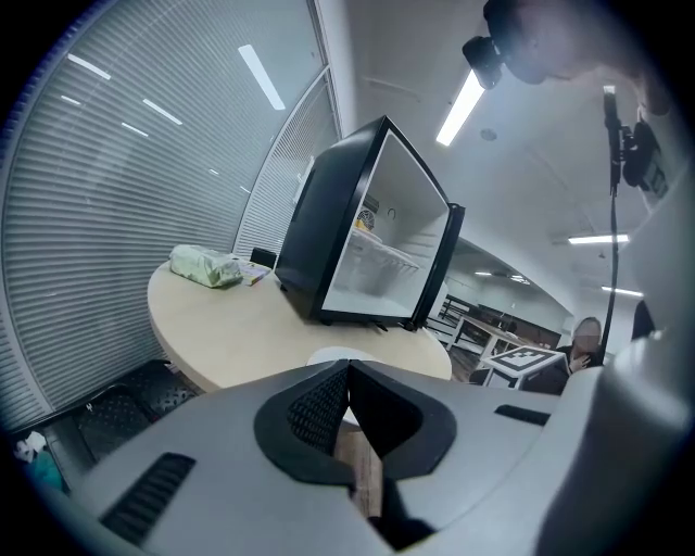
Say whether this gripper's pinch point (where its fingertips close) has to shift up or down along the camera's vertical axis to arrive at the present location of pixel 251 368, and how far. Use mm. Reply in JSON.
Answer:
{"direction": "down", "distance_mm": 46}

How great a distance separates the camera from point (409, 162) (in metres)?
0.35

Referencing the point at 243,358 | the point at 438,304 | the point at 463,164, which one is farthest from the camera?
the point at 463,164

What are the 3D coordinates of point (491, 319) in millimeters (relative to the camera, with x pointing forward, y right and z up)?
(2996, 3335, -870)

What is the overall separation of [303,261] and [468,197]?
11.384 ft

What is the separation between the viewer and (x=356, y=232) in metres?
0.36

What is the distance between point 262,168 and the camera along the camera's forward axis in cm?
83.3

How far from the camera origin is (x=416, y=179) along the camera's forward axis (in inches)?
15.96

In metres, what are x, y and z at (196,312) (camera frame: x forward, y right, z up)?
(0.202, -0.234, -0.047)

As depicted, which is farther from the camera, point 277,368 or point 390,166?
point 390,166

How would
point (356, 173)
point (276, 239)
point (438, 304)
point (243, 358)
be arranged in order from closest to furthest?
point (243, 358) < point (356, 173) < point (438, 304) < point (276, 239)

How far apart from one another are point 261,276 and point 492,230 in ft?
12.80

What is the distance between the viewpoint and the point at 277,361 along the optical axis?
0.19 meters

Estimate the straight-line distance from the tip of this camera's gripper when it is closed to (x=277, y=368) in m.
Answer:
0.13

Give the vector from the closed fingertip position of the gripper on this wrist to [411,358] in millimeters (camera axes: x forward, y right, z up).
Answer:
(225, 138, -120)

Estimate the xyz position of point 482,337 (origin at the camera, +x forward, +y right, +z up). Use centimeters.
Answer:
(305.5, 316.7, -128.2)

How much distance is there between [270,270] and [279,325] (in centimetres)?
43.2

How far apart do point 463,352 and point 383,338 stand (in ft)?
11.68

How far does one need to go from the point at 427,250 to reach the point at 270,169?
3.517 feet

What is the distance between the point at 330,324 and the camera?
1.203 feet

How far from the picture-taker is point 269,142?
777mm

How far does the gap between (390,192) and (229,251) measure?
942 mm

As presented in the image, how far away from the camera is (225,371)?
13.8 centimetres

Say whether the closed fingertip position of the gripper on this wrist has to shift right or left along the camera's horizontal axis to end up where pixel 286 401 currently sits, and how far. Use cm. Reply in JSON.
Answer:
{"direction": "left", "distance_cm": 3.4}

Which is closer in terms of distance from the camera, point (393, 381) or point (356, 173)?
point (393, 381)

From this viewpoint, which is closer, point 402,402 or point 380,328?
point 402,402

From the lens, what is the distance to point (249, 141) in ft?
2.10
